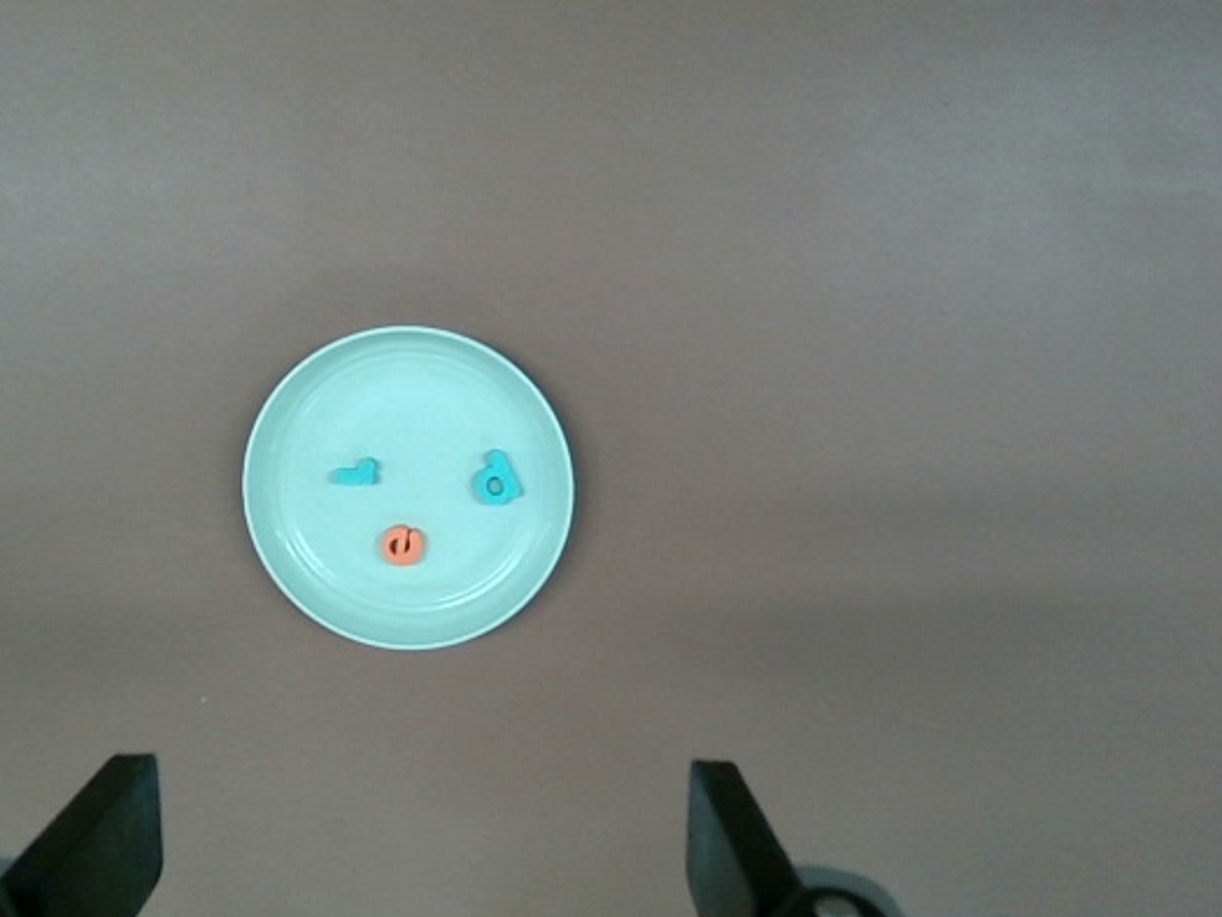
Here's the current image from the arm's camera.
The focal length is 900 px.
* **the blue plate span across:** 199 millimetres
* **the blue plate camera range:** 558 millimetres
